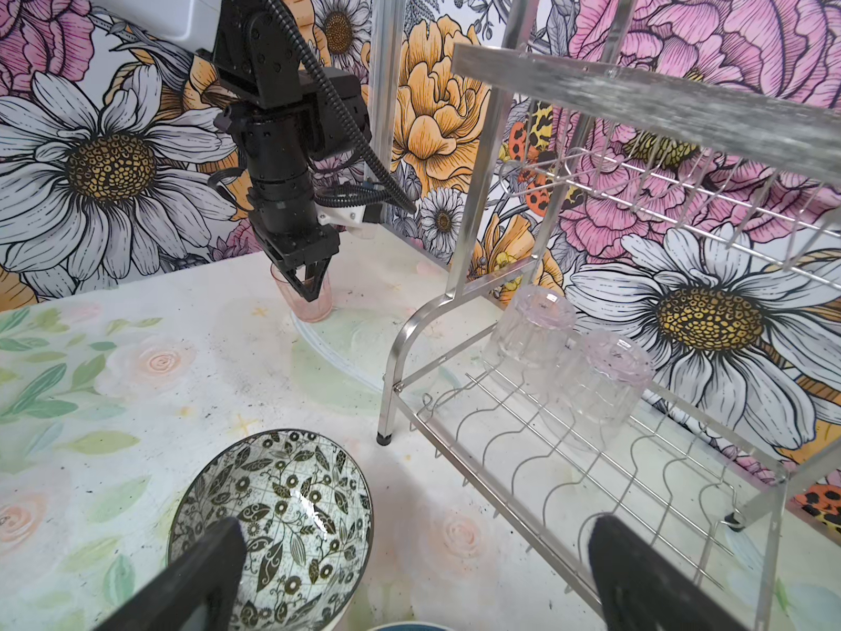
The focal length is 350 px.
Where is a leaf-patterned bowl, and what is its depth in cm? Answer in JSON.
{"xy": [285, 478], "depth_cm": 27.0}
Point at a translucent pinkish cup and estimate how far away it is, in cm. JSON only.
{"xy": [317, 309], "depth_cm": 49.6}
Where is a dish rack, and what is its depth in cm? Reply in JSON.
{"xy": [656, 478], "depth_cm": 41.0}
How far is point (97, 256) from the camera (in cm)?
52.6
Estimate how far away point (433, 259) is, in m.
0.762
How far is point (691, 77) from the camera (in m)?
0.383
